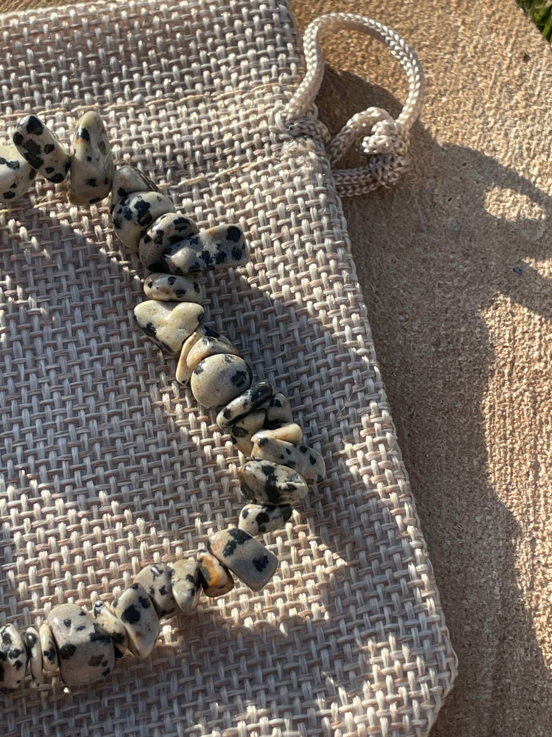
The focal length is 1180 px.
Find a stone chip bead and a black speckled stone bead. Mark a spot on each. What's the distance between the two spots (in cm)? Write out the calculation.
Stone chip bead: pixel (90, 161), depth ≈ 13.7 cm
Black speckled stone bead: pixel (207, 251), depth ≈ 13.6 cm
Offset in the image plane ≈ 1.7 cm
Depth offset = 13.7 − 13.6 = 0.1 cm
Distance = √(offset in the image plane² + depth offset²) = √(1.7² + 0.1²) = 1.7 cm
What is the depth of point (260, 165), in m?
0.14
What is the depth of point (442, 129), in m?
0.16
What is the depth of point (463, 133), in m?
0.16
